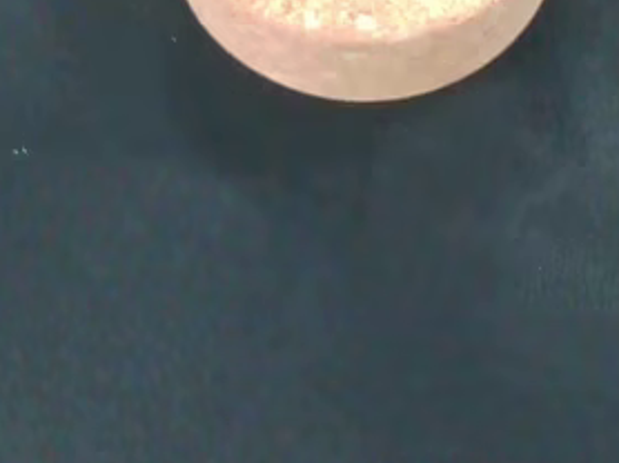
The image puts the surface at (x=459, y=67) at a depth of 26.0 centimetres.
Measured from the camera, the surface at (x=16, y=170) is 26.2 centimetres away.
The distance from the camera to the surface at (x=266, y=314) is 25.2 centimetres.
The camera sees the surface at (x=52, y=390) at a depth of 24.9 centimetres.
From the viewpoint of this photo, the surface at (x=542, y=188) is 25.8 centimetres away.
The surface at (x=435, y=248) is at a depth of 25.5 centimetres.
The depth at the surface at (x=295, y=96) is 26.5 centimetres.
